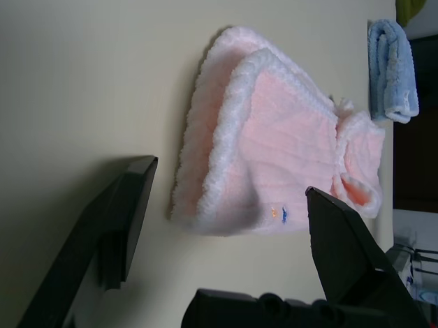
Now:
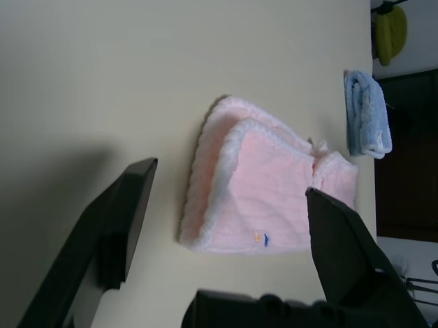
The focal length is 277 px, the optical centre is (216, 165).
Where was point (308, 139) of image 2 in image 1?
[329, 96]
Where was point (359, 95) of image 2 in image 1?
[385, 49]
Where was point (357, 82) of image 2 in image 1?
[383, 33]
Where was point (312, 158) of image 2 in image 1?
[336, 118]
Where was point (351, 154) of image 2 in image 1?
[373, 118]
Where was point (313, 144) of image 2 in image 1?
[334, 102]
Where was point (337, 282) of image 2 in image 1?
on the gripper
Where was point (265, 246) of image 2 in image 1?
[283, 222]
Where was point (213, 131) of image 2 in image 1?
[215, 70]
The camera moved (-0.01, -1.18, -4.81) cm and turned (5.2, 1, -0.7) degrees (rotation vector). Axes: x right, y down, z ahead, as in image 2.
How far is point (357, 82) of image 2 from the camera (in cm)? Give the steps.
Match in image 1: (383, 33)
Lens distortion: small
Without the rotation = (383, 33) rotated by (-5.2, -1, 0.7) degrees = (372, 66)
Parallax in y = 66 - 82 = -16 px
Pixels from centre = 66 - 165 = -99 px
Depth = (focal length * move down - pixels from centre * move ahead) / parallax = (277 * (-1.18) - (-99) * (-4.81)) / (-16) = (-326.86 - 476.19) / (-16) = -803.05 / (-16) = 50.2 cm
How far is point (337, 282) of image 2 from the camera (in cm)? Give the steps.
Match in image 1: it moves with the camera, so can't triangulate
Depth ~ 9.4 cm
